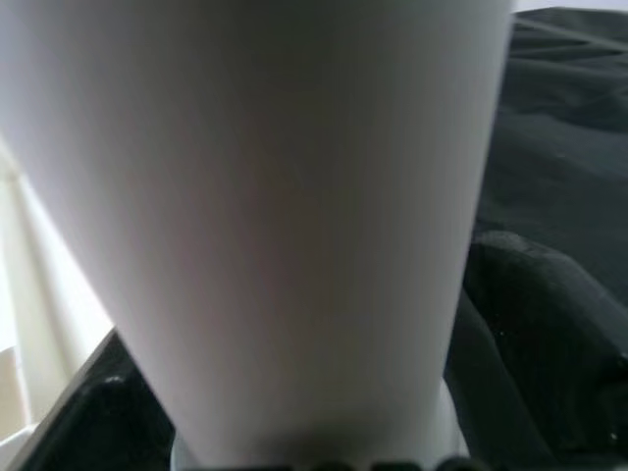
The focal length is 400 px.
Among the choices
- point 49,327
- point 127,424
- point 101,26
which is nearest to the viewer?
point 101,26

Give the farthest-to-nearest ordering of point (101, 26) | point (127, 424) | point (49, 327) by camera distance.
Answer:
point (49, 327), point (127, 424), point (101, 26)

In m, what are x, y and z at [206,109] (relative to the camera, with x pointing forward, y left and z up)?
(0.045, 0.012, 0.014)

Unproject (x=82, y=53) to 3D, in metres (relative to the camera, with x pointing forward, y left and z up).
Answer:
(0.042, 0.024, 0.019)

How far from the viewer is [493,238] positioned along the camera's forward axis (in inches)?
3.14

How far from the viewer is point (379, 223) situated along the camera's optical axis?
0.173ft

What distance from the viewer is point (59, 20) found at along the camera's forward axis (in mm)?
39

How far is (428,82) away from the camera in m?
0.047

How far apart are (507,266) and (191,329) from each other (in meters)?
0.057

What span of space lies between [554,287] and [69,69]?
0.075 metres

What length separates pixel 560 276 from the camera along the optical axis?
6.7cm

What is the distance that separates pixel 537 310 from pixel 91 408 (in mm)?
72

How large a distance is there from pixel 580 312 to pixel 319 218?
43 mm

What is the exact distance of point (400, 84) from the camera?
0.046m

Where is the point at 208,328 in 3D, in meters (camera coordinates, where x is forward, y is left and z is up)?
(0.061, 0.016, -0.015)

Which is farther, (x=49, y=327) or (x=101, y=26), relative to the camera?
(x=49, y=327)

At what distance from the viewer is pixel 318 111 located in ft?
0.148

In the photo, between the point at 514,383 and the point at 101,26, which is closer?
the point at 101,26

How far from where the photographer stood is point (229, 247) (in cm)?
5.4

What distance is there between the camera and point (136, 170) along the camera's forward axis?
49 mm

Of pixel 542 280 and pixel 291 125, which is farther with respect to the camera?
pixel 542 280
